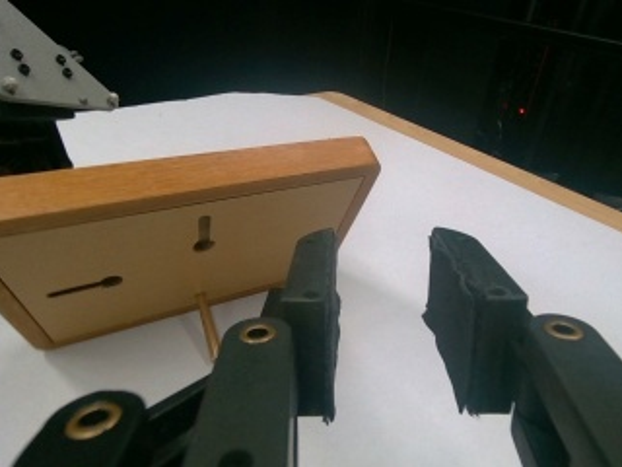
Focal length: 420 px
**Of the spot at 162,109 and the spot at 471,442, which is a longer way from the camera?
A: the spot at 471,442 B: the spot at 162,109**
B: the spot at 162,109

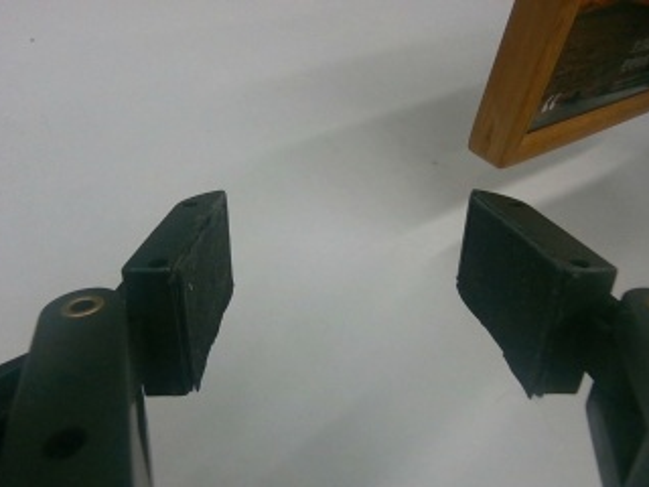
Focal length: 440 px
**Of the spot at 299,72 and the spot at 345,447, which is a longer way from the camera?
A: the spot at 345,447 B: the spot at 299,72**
B: the spot at 299,72

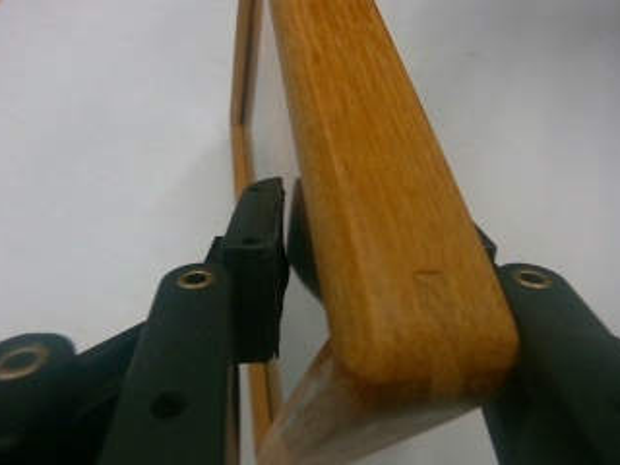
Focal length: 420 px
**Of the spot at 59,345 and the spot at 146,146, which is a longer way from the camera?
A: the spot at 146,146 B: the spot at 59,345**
A: the spot at 146,146

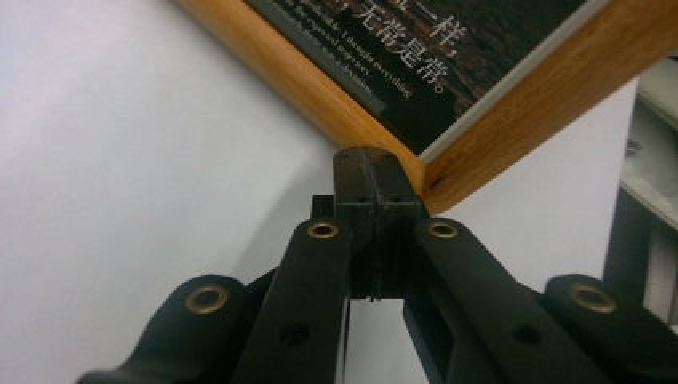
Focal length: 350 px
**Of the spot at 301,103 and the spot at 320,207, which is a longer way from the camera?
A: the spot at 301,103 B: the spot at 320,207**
A: the spot at 301,103

